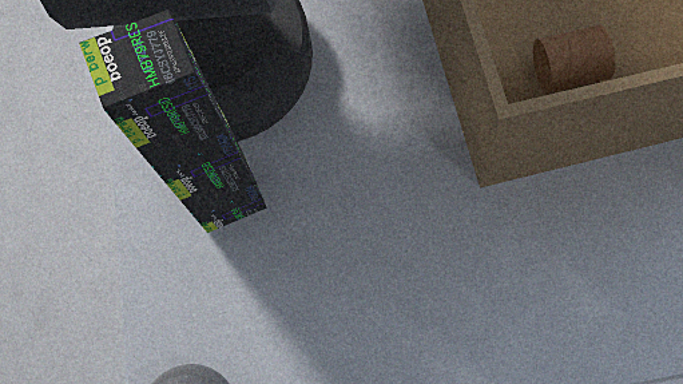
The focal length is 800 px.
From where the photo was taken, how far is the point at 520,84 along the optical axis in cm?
58.6

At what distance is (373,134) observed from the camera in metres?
0.58

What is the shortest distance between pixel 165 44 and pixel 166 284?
0.729 feet

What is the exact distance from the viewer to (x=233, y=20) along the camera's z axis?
0.51m

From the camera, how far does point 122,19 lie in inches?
18.10

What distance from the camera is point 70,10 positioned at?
17.47 inches

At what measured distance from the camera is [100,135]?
1.65 m

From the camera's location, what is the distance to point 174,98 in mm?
390

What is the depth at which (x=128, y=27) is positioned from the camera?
15.27 inches

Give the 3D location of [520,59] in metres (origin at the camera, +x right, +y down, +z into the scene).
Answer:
(0.135, -0.100, 0.592)

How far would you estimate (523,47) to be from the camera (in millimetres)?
595

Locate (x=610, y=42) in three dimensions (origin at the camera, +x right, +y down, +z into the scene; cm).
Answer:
(18.9, -10.6, 54.8)

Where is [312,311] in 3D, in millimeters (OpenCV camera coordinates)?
(-19, 80, 546)
